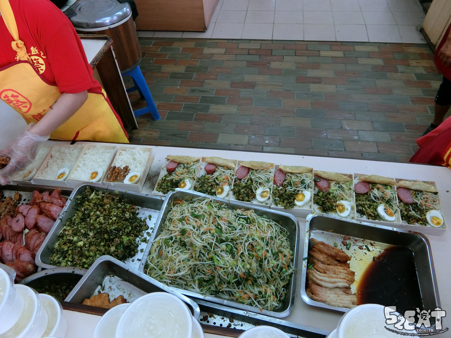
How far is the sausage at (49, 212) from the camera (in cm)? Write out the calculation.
Edges: (40, 203), (59, 213)
Real size ≈ 7.1 cm
Size in the image = √((59 − 40)² + (213 − 203)²) = 21 px
Focal length ≈ 330 px
Distance from the camera = focal length × real size ÷ size in the image = 330 × 7.1 ÷ 21 = 111.6 cm
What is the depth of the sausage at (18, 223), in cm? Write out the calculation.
Edges: (18, 213), (18, 232)
Real size ≈ 6.0 cm
Size in the image = 232 − 213 = 19 px
Distance from the camera = focal length × real size ÷ size in the image = 330 × 6.0 ÷ 19 = 104.2 cm
